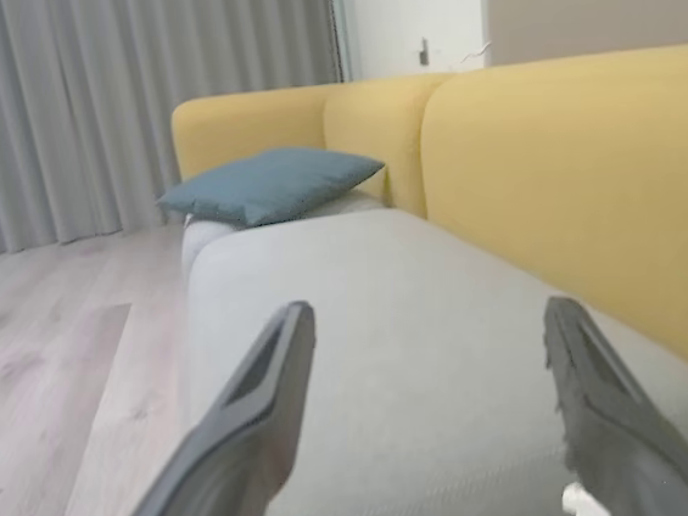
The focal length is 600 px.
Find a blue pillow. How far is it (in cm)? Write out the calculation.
Position in the image: (259, 190)
Opposite edges: (185, 213), (366, 158)
Span in the image = √((366 − 185)² + (213 − 158)²) = 189 px
Actual span ≈ 52.5 cm
Distance = focal length × actual span / span in the image = 600 × 52.5 / 189 = 166.7 cm
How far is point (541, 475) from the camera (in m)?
0.532
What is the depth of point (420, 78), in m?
1.691
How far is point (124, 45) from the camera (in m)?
3.140
